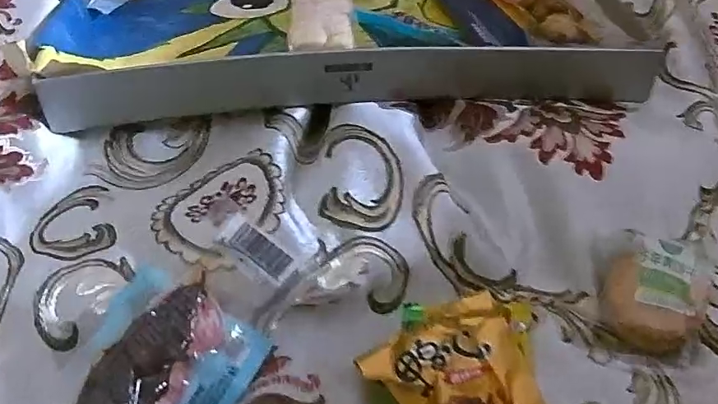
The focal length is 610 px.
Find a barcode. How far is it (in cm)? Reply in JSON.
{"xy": [247, 240], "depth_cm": 24.5}
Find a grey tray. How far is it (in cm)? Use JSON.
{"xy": [83, 99], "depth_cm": 29.2}
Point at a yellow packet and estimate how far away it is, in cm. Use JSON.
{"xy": [457, 370], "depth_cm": 21.7}
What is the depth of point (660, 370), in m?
0.234
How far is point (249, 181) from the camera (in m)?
0.274
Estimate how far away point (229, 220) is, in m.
0.252
